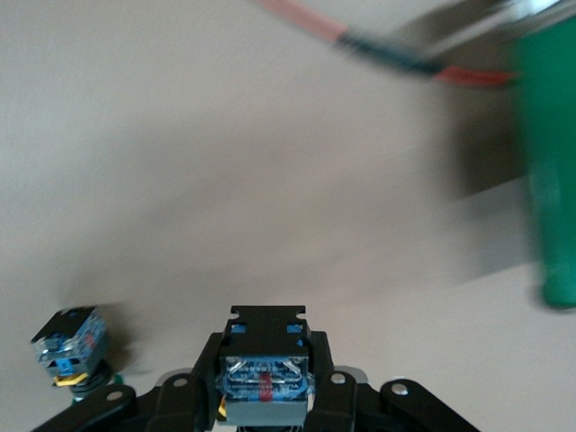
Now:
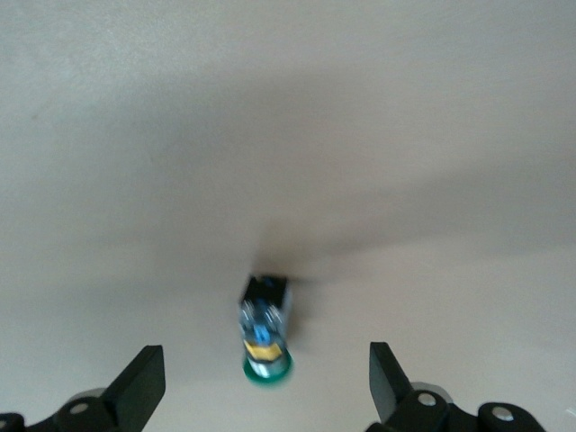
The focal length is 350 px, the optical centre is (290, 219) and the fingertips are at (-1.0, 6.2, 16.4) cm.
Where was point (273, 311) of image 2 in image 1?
[69, 342]
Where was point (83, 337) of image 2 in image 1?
out of view
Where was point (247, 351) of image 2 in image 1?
[58, 387]
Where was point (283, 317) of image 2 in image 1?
[83, 344]
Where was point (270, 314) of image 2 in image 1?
[67, 345]
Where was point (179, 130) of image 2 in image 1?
out of view
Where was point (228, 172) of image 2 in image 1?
out of view
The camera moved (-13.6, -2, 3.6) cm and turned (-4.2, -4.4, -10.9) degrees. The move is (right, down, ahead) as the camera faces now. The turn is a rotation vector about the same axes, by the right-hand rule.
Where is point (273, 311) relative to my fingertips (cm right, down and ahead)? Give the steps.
In image 1: (69, 342)
Lens distortion: small
Corrected for the turn = (69, 342) rotated by (4.2, 4.4, 10.9) degrees = (93, 271)
Disparity in x = 93 − 273 = -180 px
Pixels from centre = 93 − 290 = -197 px
Depth = (focal length × move right − pixels from centre × move ahead) / disparity = (350 × (-13.6) − (-197) × 3.6) / (-180) = (-4760 − (-709.2)) / (-180) = -4050.8 / (-180) = 22.5 cm
Right of the camera = (x − centre x) × depth / focal length = (273 − 290) × 22.5 / 350 = -1.1 cm
Down from the camera = (y − centre y) × depth / focal length = (311 − 219) × 22.5 / 350 = 5.9 cm
Offset = (right, down, depth) − fingertips = (-1.1, 5.9, 22.5) − (-1.0, 6.2, 16.4) = (-0.1, -0.3, 6.1) cm
Between the fingers? no
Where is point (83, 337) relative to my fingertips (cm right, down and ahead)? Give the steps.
In image 1: out of view, so can't triangulate
Estimated depth ≈ 30.0 cm
Right of the camera ≈ -18.0 cm
Down from the camera ≈ 10.2 cm
Offset = (right, down, depth) − fingertips = (-18.0, 10.2, 30.0) − (-1.0, 6.2, 16.4) = (-17.0, 4.0, 13.6) cm
Between the fingers? no
